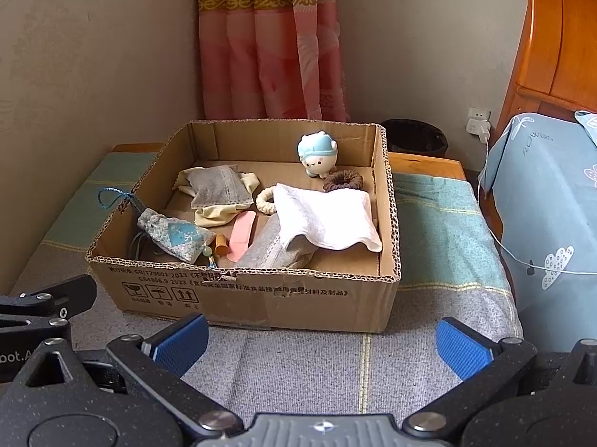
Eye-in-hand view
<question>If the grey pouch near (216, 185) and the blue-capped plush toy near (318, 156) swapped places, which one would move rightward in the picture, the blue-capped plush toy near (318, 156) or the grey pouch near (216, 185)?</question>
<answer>the grey pouch</answer>
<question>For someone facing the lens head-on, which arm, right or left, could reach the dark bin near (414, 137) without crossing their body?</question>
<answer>left</answer>
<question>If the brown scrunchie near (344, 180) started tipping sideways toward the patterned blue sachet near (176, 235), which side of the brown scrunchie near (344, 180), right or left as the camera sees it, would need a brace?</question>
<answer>left</answer>
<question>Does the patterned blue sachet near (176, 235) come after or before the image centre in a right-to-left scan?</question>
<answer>after</answer>
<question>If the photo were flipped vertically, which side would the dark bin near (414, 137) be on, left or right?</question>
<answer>right</answer>
